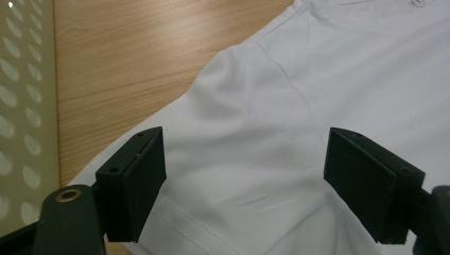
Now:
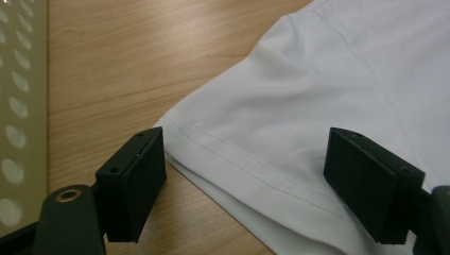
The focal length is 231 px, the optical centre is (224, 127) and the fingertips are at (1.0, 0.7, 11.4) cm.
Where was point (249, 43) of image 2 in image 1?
[237, 39]
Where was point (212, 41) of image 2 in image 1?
[204, 38]
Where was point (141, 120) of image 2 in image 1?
[141, 106]
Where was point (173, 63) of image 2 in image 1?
[169, 57]
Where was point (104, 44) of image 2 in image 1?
[106, 40]
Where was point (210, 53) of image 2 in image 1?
[202, 48]
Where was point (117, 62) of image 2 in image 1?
[118, 56]
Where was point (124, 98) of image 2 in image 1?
[125, 87]
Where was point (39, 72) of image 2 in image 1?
[49, 65]
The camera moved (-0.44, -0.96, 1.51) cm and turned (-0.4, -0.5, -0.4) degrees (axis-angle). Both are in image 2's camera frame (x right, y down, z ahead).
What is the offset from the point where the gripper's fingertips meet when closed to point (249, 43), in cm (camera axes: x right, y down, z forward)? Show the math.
Match in image 1: (237, 39)
Lens distortion: small
With the camera's turn undone = (237, 39) rotated by (0.4, 0.5, 0.4) degrees = (240, 37)
Shift in x = 240 - 249 = -9 px, too small to triangulate
Depth: about 14.7 cm
Right of the camera = (x - centre x) * depth / focal length = (249 - 224) * 14.7 / 231 = 1.6 cm
Down from the camera = (y - centre y) * depth / focal length = (43 - 127) * 14.7 / 231 = -5.3 cm
Offset = (right, down, depth) - fingertips = (1.6, -5.3, 14.7) - (1.0, 0.7, 11.4) = (0.6, -6.0, 3.3) cm
Between the fingers? no
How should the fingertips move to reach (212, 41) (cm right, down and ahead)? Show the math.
Match in image 1: (204, 38)
Lens distortion: small
With the camera's turn undone = (204, 38) rotated by (0.4, 0.5, 0.4) degrees = (207, 36)
Shift in x = 207 - 212 = -5 px, too small to triangulate
Depth: about 14.8 cm
Right of the camera = (x - centre x) * depth / focal length = (212 - 224) * 14.8 / 231 = -0.8 cm
Down from the camera = (y - centre y) * depth / focal length = (41 - 127) * 14.8 / 231 = -5.5 cm
Offset = (right, down, depth) - fingertips = (-0.8, -5.5, 14.8) - (1.0, 0.7, 11.4) = (-1.8, -6.2, 3.4) cm
Between the fingers? no
